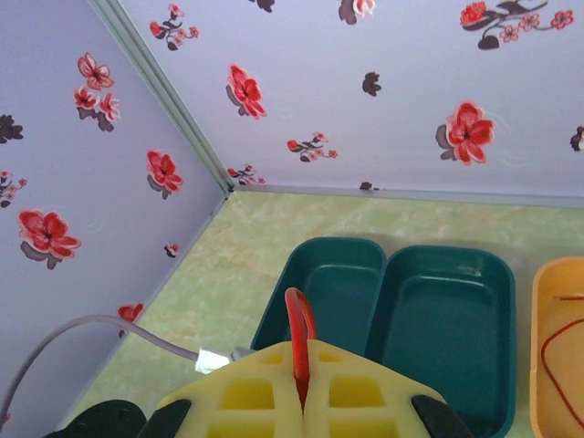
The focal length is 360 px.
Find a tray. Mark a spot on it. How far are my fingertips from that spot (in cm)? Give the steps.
Where the fingertips would meet: at (301, 358), depth: about 9.3 cm
Tray: at (443, 324), depth: about 48.7 cm
Ahead = object depth - fingertip depth = 48.7 - 9.3 = 39.4 cm
Right of the fingertips: about 20.3 cm
Down from the fingertips: about 10.8 cm
Straight-line distance = sqrt(ahead^2 + right^2 + down^2) = sqrt(39.4^2 + 20.3^2 + 10.8^2) = 45.6 cm
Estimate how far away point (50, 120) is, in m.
0.630
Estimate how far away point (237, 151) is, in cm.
87.1
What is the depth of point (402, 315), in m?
0.517
